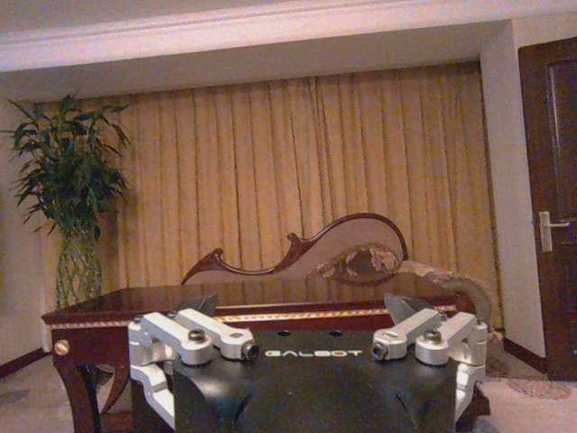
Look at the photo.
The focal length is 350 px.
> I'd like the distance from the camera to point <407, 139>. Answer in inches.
Its depth is about 121.7 in.
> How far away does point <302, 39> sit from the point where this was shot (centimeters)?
The camera is 235.1 cm from point <302, 39>.
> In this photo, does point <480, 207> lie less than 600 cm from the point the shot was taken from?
yes
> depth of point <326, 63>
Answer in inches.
Around 109.7 in.
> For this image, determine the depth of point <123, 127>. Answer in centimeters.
It's about 324.9 cm away.
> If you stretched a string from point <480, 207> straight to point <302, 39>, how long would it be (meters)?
2.034 m or so.
